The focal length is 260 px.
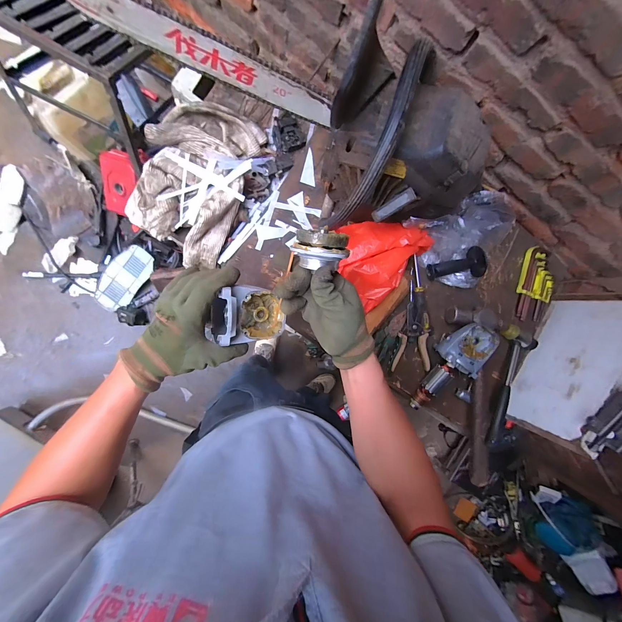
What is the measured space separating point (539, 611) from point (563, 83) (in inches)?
83.75

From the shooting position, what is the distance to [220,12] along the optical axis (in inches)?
29.99

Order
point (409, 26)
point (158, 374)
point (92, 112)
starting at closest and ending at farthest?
point (158, 374) → point (409, 26) → point (92, 112)

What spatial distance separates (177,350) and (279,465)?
188mm

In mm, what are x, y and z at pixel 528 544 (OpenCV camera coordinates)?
(1147, 1230, 1375)

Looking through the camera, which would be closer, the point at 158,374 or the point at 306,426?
the point at 158,374

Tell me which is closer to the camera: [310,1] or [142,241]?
[310,1]

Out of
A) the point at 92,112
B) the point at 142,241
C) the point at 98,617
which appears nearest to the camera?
the point at 98,617

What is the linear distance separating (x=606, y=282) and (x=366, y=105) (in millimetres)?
929

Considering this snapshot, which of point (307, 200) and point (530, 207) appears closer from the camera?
point (307, 200)

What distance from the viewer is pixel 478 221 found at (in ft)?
1.725

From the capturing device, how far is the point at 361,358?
1.088 ft

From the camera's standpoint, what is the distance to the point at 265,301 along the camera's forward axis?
1.281 ft

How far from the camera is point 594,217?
2.140ft

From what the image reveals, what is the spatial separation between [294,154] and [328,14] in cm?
37.1

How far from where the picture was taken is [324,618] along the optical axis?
0.187 metres

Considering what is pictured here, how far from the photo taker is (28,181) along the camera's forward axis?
117.0 centimetres

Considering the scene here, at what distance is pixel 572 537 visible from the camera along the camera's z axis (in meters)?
1.176

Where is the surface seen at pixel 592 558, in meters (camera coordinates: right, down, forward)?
(1.234, 1.088, 1.146)

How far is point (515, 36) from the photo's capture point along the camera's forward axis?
45.6cm

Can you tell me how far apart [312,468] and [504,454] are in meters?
1.428

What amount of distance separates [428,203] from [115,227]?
135.3 centimetres

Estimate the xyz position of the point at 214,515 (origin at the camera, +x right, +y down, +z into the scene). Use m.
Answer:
(-0.091, 0.193, 0.246)
